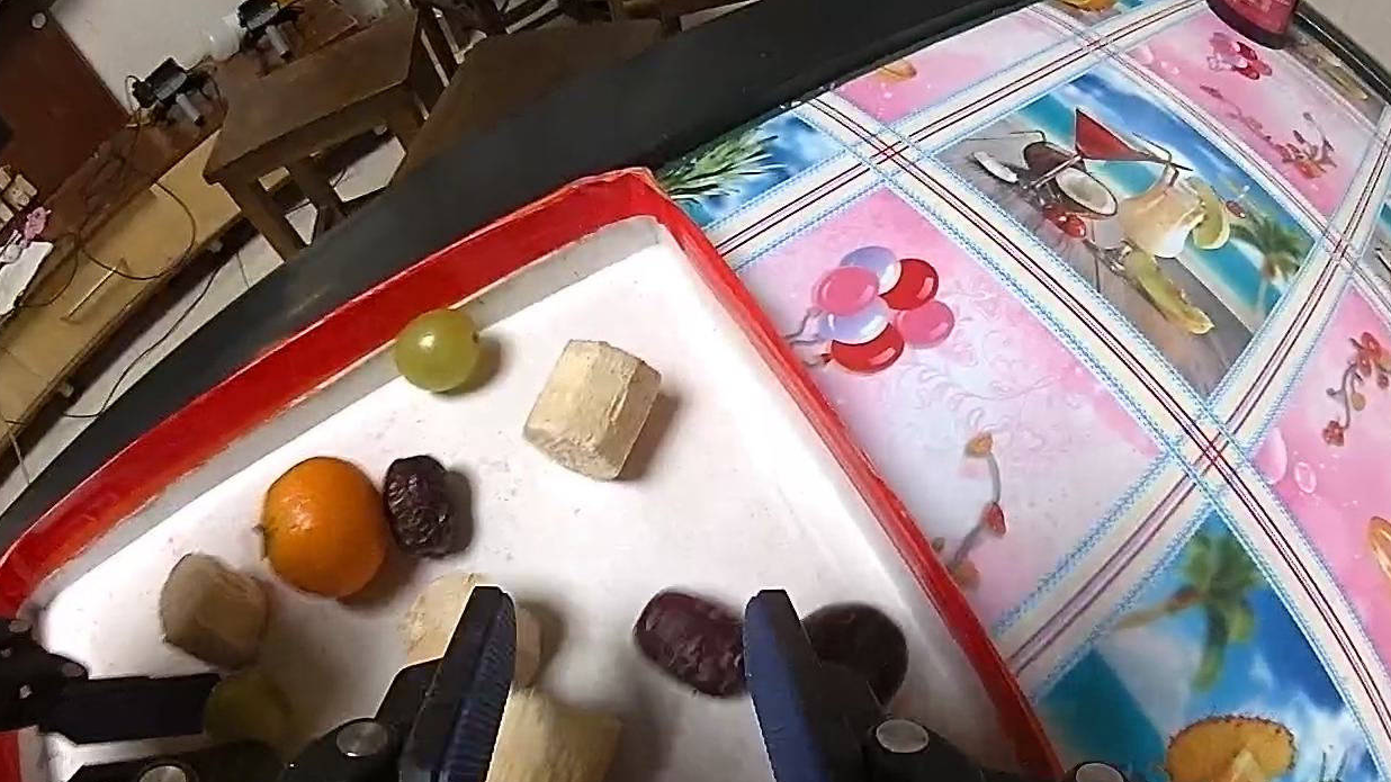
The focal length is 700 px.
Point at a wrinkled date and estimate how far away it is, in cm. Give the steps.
Location: (690, 637)
Edges: (677, 679), (715, 604)
Size in pixels = √((715 - 677)² + (679 - 604)²) = 84 px
Real size ≈ 1.8 cm
Distance from the camera = focal length × real size / size in pixels = 700 × 1.8 / 84 = 15.0 cm
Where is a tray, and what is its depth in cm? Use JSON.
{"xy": [746, 490], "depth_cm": 16.9}
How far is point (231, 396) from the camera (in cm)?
19.1
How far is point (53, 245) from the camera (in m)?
1.22
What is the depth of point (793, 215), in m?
0.21
